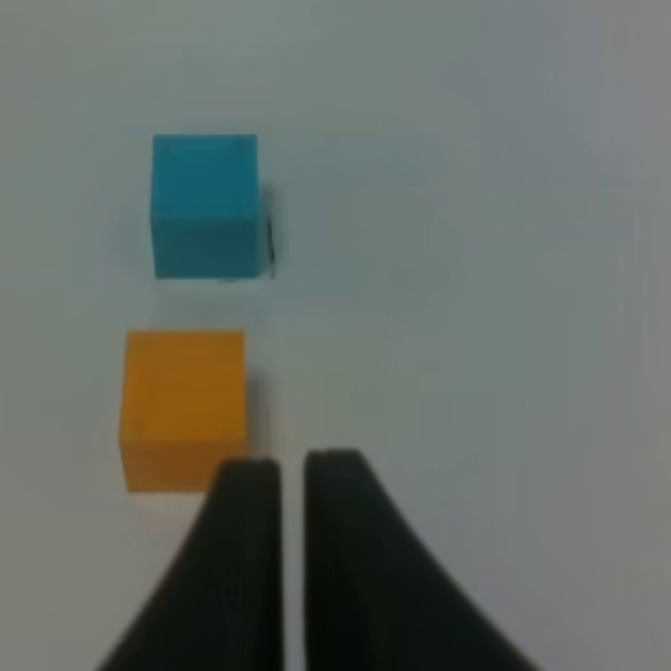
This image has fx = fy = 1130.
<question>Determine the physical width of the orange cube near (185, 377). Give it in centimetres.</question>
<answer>4.0 cm</answer>
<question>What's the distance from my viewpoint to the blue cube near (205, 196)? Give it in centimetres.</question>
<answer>41.9 cm</answer>
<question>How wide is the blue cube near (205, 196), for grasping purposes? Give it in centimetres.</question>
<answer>4.0 cm</answer>
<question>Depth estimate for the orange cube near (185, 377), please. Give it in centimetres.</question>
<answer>37.2 cm</answer>
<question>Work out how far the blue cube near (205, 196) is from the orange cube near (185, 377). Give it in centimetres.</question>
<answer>7.7 cm</answer>
